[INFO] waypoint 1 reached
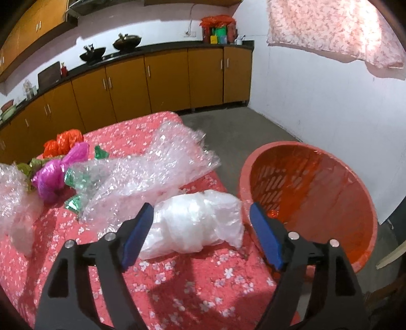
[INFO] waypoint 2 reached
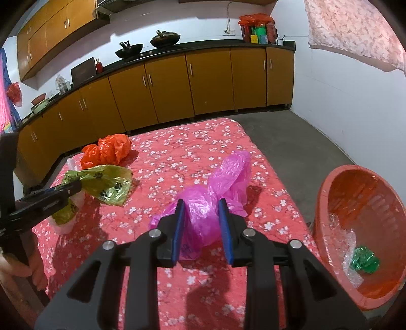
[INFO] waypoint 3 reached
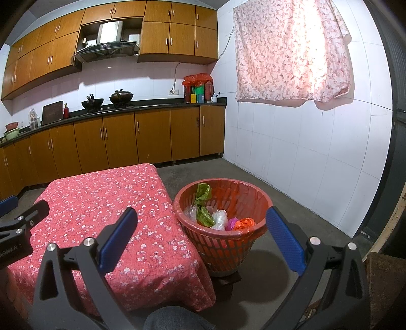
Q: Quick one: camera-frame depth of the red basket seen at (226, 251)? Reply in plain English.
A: The depth of the red basket seen at (226, 251) is 35.0 cm.
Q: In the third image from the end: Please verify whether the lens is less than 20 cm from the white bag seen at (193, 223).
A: Yes
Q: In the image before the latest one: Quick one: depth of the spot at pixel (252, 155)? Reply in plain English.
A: The spot at pixel (252, 155) sits 26.8 cm from the camera.
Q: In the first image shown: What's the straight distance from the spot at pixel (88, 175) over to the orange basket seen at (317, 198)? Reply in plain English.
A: Measured in 3D, the distance from the spot at pixel (88, 175) to the orange basket seen at (317, 198) is 45.0 cm.
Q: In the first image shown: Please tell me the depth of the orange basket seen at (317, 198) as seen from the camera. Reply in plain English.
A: The orange basket seen at (317, 198) lies at roughly 30.2 cm from the camera.
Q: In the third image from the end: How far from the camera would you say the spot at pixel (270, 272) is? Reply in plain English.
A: Seen from the camera, the spot at pixel (270, 272) lies at a depth of 12.3 cm.
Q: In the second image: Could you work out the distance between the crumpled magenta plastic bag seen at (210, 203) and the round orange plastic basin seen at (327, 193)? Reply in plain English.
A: Measured point to point, the crumpled magenta plastic bag seen at (210, 203) and the round orange plastic basin seen at (327, 193) are 18.9 cm apart.
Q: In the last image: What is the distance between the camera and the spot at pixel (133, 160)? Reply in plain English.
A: The scene depth at the spot at pixel (133, 160) is 173.9 cm.
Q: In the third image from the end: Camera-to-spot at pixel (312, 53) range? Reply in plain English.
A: The spot at pixel (312, 53) sits 73.1 cm from the camera.
